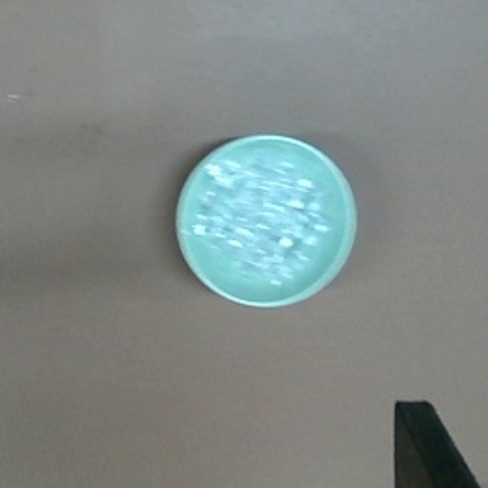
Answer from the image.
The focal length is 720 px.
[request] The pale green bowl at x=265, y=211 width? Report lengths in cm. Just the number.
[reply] 13.9
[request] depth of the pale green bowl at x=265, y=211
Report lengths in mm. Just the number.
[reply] 585
